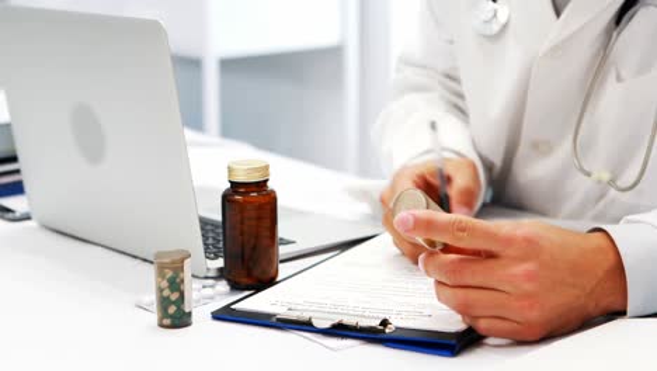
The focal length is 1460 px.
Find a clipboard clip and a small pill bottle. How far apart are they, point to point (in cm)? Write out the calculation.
Clipboard clip: pixel (336, 322), depth ≈ 120.4 cm
Small pill bottle: pixel (249, 226), depth ≈ 129.0 cm
Difference in the image plane ≈ 10.8 cm
Depth difference = 129.0 − 120.4 = 8.6 cm
Total distance = √(difference in the image plane² + depth difference²) = √(10.8² + 8.6²) = 13.8 cm
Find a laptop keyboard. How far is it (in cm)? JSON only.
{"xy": [218, 239], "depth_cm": 142.3}
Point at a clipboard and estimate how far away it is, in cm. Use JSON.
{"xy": [350, 323], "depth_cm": 119.9}
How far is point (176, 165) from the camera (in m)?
1.292
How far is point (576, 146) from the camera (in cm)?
147.6
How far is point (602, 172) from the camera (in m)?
1.463
